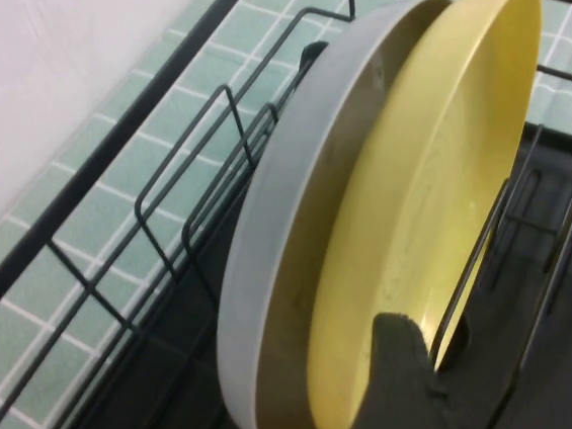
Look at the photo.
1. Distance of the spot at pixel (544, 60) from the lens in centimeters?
42.0 cm
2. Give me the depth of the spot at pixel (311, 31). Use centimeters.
49.1 cm
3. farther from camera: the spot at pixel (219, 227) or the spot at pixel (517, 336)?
The spot at pixel (219, 227)
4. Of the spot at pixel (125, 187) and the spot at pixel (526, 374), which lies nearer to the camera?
The spot at pixel (526, 374)
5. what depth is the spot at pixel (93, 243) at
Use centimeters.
41.7 cm
